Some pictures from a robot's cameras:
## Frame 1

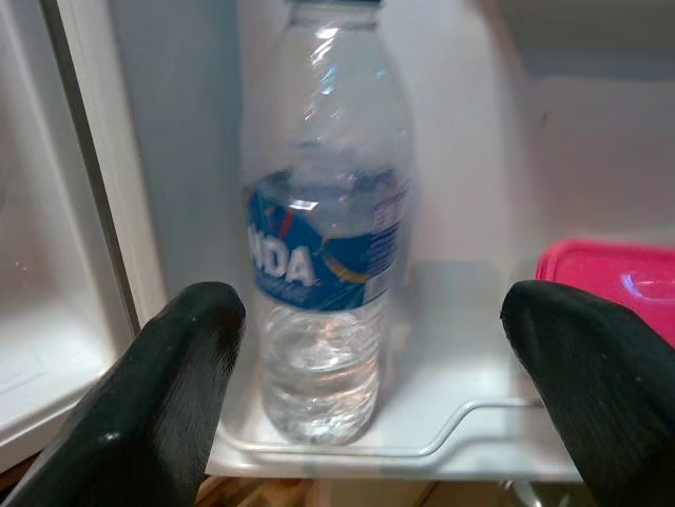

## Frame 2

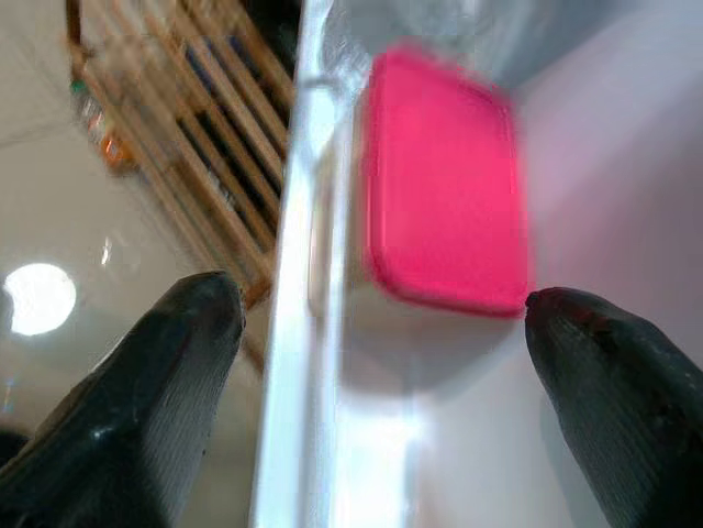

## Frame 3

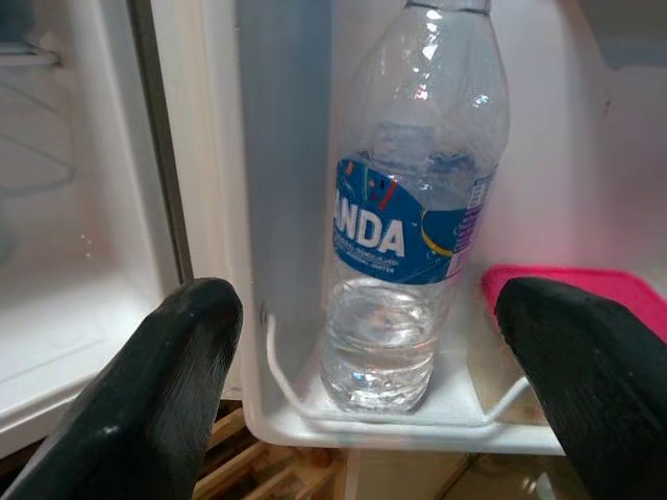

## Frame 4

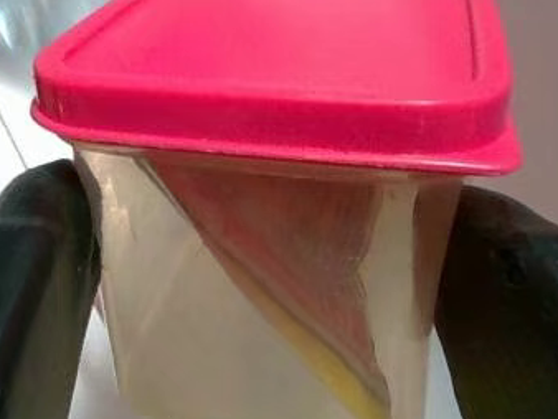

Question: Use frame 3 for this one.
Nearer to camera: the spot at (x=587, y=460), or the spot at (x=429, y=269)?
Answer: spot at (x=587, y=460)

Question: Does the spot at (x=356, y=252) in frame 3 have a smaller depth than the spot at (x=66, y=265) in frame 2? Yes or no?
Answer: yes

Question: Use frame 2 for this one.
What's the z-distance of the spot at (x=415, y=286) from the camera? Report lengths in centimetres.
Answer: 11.5

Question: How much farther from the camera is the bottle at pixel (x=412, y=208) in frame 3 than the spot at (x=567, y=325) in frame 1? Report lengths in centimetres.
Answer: 7.4

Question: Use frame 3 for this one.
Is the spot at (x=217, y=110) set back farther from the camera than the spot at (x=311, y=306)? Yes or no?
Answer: no

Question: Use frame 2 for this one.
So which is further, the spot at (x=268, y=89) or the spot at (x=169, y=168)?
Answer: spot at (x=169, y=168)

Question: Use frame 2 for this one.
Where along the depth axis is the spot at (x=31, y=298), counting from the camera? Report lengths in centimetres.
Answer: 68.1

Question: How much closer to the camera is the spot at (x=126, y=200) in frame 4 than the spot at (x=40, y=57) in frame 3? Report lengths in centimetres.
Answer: 21.5

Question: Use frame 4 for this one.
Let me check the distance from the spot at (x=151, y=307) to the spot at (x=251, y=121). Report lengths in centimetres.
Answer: 4.3

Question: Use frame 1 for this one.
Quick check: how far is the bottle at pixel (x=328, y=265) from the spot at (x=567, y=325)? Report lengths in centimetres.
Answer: 9.6

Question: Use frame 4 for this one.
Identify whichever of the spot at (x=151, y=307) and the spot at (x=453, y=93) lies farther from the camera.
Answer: spot at (x=151, y=307)

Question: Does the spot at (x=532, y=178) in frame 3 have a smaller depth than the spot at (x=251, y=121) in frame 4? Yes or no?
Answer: no

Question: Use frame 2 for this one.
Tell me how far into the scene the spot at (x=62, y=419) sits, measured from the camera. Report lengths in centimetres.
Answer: 5.8

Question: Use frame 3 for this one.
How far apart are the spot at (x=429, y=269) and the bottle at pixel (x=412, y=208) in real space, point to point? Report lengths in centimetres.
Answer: 3.0

